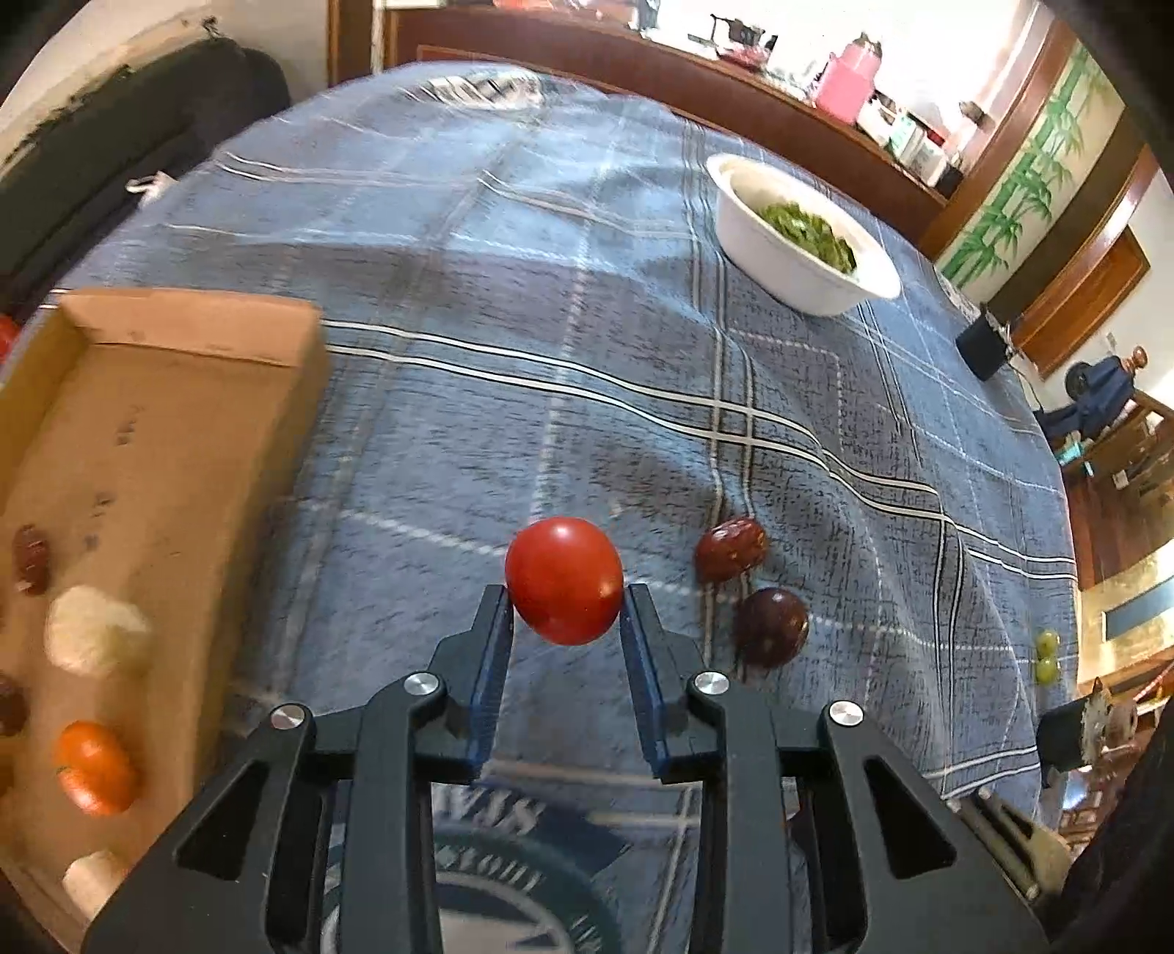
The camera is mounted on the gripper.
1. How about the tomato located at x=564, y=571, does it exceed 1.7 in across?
Nope.
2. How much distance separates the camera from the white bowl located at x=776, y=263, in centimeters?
21.9
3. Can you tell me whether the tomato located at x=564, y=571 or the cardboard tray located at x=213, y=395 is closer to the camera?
tomato
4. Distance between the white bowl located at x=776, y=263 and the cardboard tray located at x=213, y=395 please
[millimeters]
295
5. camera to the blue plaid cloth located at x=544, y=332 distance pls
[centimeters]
19.8
